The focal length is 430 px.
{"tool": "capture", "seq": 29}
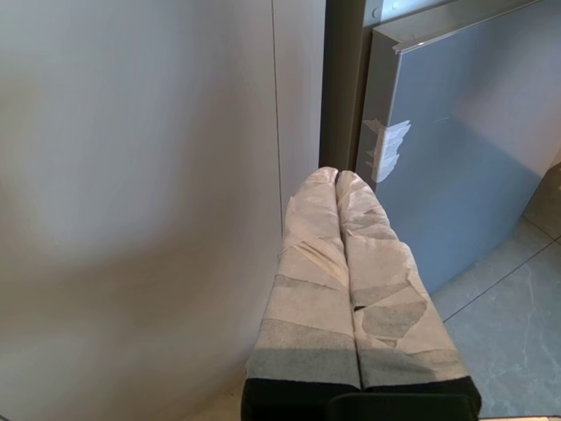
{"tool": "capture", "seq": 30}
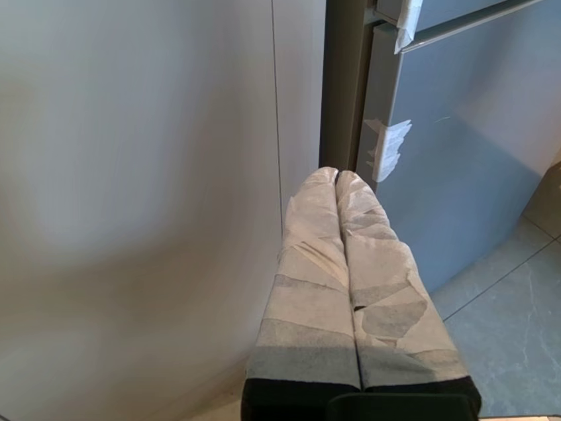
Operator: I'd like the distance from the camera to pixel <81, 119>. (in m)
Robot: Its depth is about 0.360 m.
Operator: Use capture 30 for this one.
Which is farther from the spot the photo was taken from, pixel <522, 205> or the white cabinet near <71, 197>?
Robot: I'd go with pixel <522, 205>.
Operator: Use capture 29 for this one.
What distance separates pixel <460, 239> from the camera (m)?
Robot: It's roughly 0.916 m from the lens.
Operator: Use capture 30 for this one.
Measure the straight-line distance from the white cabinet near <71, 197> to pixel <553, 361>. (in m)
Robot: About 1.063 m.
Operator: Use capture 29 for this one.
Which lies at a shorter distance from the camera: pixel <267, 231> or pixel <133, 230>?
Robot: The closer one is pixel <133, 230>.
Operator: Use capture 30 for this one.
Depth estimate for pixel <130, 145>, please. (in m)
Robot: It's 0.403 m away.
